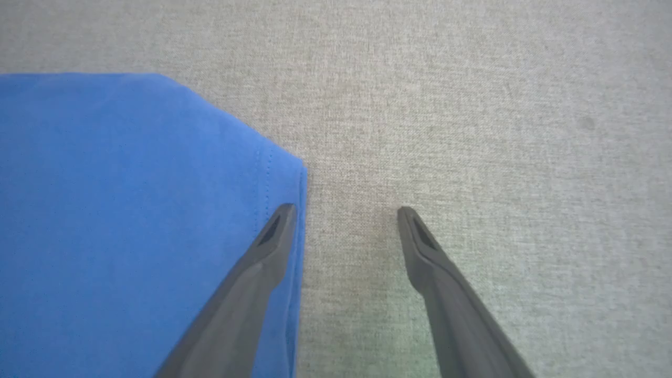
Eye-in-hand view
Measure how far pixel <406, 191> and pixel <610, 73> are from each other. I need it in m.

0.130 meters

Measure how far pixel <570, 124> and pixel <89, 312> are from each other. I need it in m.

0.225 meters

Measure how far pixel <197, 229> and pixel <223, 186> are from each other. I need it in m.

0.020 meters

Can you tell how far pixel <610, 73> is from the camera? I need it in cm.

12.8 centimeters

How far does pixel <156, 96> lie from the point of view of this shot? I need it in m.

0.121 meters

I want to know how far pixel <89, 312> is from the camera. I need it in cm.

9.9 centimeters

